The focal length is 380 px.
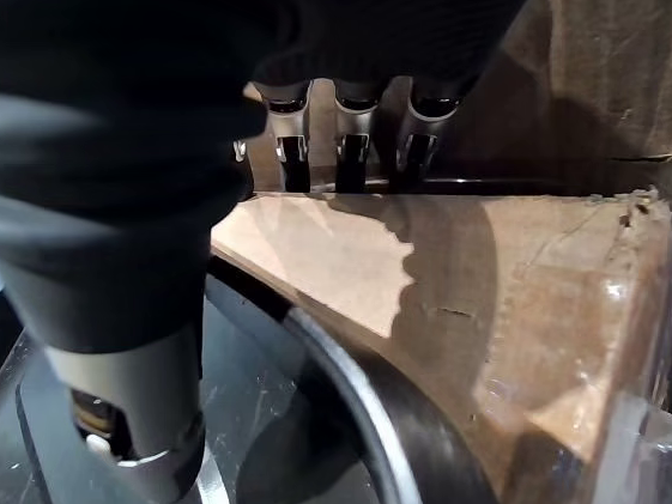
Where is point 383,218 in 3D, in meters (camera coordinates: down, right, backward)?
(-0.011, 0.016, -0.130)

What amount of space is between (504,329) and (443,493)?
4.3 cm

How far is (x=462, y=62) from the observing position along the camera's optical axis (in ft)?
0.246

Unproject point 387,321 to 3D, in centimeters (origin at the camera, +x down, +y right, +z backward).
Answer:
(1.9, 1.4, -10.3)

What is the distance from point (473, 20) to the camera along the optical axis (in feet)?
0.212

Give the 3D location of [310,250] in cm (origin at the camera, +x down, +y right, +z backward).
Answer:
(0.0, -0.9, -12.8)

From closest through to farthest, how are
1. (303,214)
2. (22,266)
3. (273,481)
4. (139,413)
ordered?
(22,266) → (139,413) → (273,481) → (303,214)

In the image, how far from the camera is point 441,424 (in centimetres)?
7.5

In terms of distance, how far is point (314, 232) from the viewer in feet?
0.435

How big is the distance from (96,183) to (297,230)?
0.089m

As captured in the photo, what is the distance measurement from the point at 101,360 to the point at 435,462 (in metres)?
0.060

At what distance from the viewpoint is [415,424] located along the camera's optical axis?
69 millimetres

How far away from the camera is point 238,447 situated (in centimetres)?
10.5

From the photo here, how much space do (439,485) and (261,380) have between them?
2.38 inches

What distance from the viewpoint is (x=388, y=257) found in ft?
0.386

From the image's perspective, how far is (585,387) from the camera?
8.2cm

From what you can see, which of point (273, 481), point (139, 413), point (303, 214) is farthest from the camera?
point (303, 214)

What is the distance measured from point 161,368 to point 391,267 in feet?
0.229

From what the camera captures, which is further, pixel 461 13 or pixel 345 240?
pixel 345 240

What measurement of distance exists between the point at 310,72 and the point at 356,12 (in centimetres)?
1.8

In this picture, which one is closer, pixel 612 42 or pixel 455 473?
pixel 455 473

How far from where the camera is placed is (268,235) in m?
0.137

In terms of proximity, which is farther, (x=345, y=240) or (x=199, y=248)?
(x=345, y=240)
